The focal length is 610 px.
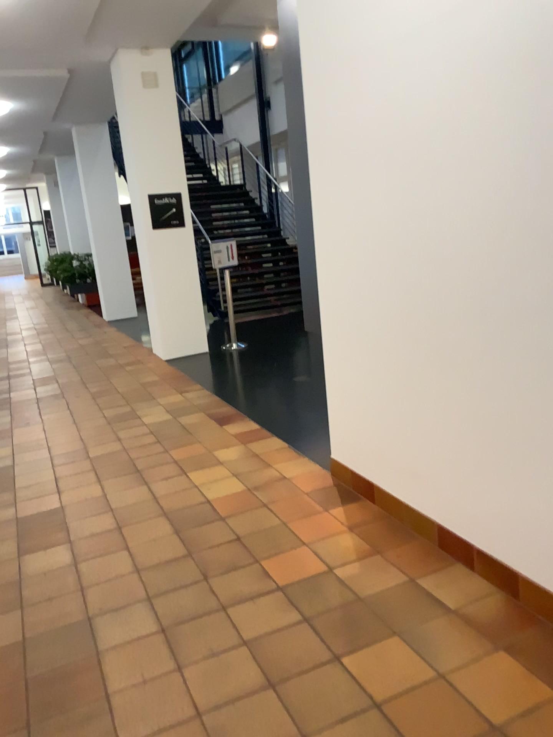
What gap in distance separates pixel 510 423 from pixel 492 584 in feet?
2.28

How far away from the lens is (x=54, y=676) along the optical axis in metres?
2.19

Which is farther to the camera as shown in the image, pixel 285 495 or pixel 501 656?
pixel 285 495

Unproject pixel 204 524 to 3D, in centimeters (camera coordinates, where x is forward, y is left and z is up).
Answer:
(322, 38, -87)

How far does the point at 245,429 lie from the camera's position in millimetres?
4703

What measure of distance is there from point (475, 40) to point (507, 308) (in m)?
0.91

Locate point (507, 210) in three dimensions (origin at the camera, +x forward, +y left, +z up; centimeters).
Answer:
(203, -78, 50)

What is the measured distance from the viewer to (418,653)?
211 cm

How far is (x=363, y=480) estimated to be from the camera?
3.38 metres

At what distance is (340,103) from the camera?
113 inches

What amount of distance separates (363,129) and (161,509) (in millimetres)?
2276

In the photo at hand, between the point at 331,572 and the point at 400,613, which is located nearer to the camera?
the point at 400,613

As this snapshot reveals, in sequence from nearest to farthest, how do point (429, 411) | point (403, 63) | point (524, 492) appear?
point (524, 492), point (403, 63), point (429, 411)

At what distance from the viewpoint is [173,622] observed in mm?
2428

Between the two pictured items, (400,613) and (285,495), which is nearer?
(400,613)

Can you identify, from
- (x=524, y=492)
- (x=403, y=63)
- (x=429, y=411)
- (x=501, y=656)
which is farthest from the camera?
(x=429, y=411)

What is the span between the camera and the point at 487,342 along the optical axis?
225cm

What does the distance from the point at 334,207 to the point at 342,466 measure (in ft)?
4.78

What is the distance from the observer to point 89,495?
375cm

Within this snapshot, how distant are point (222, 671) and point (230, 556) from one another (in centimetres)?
77

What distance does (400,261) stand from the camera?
104 inches

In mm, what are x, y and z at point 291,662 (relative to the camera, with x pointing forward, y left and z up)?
(2133, -55, -1062)

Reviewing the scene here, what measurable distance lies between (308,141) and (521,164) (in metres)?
1.48
